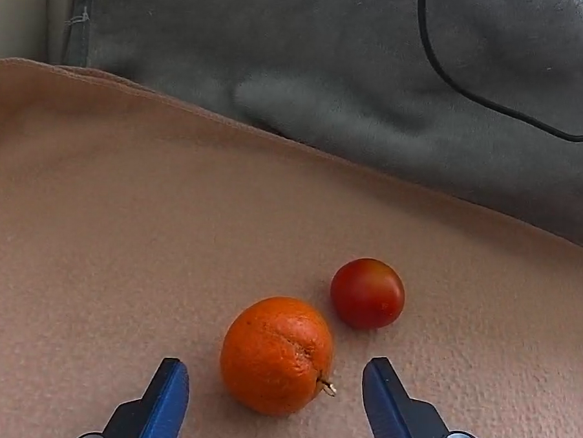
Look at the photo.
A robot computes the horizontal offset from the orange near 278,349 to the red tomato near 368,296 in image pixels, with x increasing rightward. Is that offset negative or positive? positive
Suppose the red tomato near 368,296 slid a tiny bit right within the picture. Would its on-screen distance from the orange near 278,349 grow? yes
